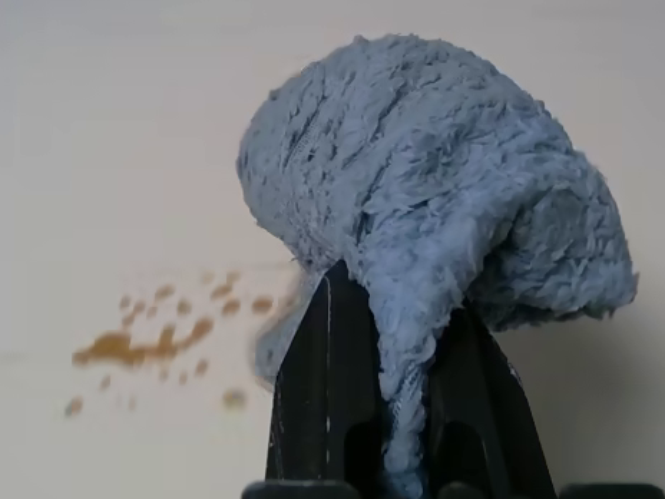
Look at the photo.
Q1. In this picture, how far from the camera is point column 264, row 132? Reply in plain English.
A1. The camera is 14 centimetres from point column 264, row 132.

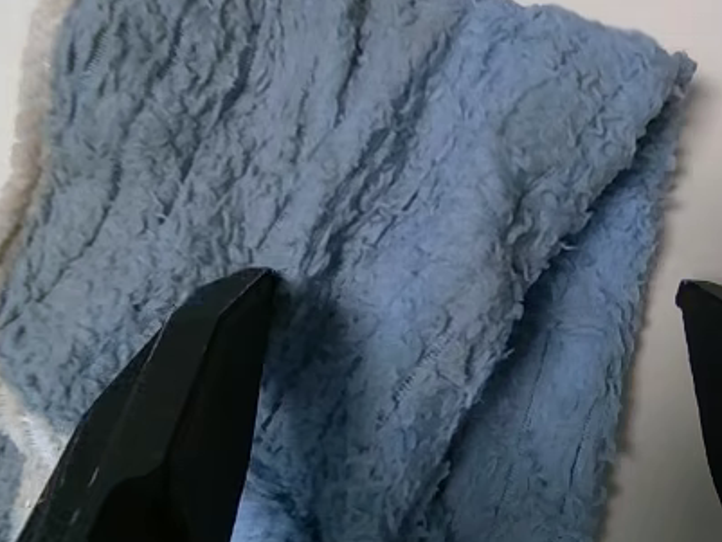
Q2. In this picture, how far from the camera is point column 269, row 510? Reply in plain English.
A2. The camera is 12 centimetres from point column 269, row 510.

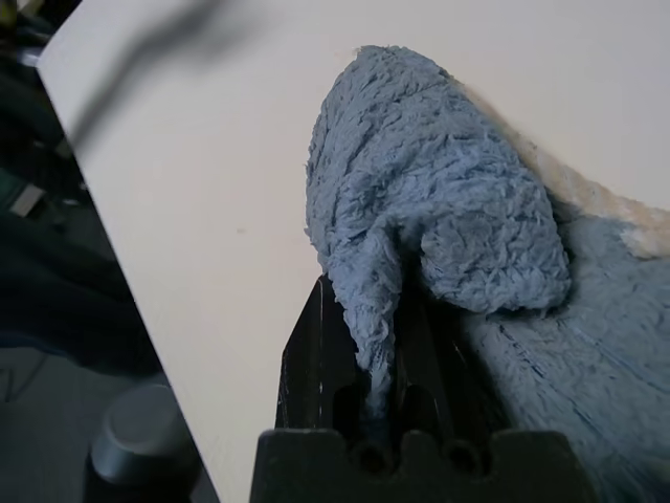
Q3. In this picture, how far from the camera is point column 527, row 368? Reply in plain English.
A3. The camera is 9 centimetres from point column 527, row 368.

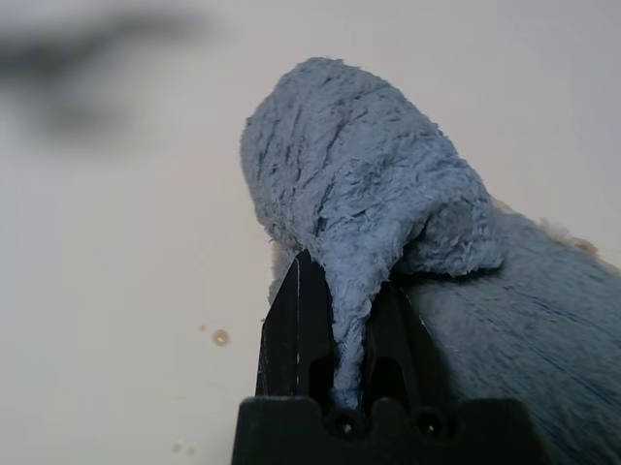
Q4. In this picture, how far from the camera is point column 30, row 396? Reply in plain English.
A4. The camera is 12 centimetres from point column 30, row 396.

